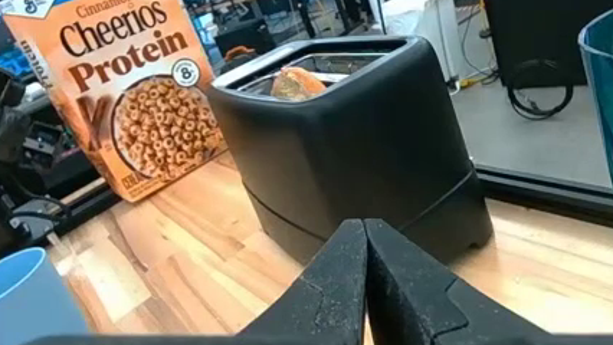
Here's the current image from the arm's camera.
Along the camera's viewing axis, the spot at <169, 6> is 0.674 metres out.
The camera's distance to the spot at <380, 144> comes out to 0.289 metres.
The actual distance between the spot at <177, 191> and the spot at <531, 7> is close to 2.089 metres.
